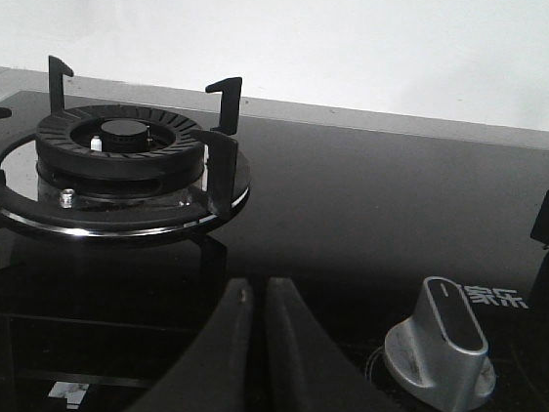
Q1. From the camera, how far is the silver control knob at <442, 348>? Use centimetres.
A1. Approx. 18.2 cm.

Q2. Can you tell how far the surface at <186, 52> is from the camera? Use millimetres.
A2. Approx. 545 mm.

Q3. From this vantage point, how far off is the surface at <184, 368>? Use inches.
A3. Approx. 2.8 in.

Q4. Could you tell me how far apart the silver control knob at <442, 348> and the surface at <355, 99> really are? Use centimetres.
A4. Approx. 44.0 cm.

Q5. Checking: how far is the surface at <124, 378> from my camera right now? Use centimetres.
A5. Approx. 18.5 cm.

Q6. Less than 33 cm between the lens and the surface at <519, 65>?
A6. No.

